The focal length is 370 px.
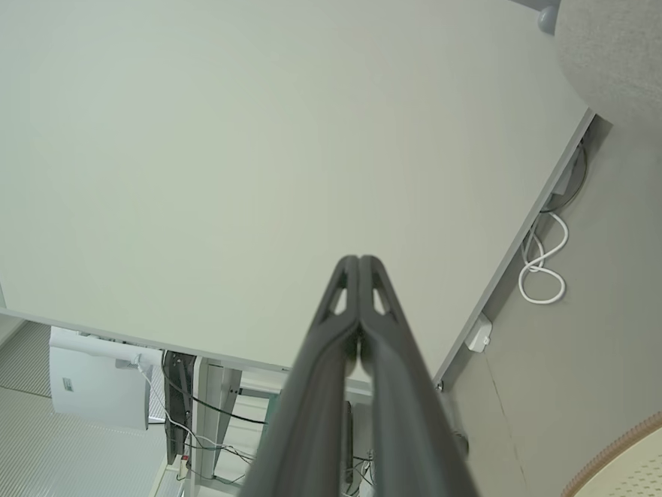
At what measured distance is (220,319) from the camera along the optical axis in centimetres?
96.2

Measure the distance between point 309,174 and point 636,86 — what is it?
1.869 ft

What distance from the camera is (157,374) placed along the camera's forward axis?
128.9 cm

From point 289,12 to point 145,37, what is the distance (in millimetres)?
245

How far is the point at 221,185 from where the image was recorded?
764 millimetres

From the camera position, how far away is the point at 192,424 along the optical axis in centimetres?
131.6

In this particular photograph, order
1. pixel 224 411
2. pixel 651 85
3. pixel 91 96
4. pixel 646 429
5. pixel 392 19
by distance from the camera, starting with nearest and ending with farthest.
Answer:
pixel 651 85
pixel 646 429
pixel 392 19
pixel 91 96
pixel 224 411

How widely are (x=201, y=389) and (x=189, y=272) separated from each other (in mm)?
512

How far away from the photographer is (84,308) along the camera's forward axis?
96.6cm

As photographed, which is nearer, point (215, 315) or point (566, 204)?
point (566, 204)

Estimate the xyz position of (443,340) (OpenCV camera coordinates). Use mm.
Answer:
(302, 247, 968)

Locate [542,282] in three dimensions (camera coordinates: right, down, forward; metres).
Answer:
(0.468, 0.076, 0.778)

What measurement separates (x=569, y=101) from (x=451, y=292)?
1.550 feet

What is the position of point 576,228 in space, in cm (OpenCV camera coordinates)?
(50.4, -4.2, 71.1)

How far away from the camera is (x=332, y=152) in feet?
2.34

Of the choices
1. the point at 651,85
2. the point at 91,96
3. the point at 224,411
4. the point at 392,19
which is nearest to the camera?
the point at 651,85

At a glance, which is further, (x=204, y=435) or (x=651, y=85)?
(x=204, y=435)

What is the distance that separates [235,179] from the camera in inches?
29.73

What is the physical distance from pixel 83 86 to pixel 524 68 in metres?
0.78

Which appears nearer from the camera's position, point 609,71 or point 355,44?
point 609,71

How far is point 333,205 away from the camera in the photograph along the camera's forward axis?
774mm

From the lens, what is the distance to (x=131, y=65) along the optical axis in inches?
25.65

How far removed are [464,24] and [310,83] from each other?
27.4 centimetres
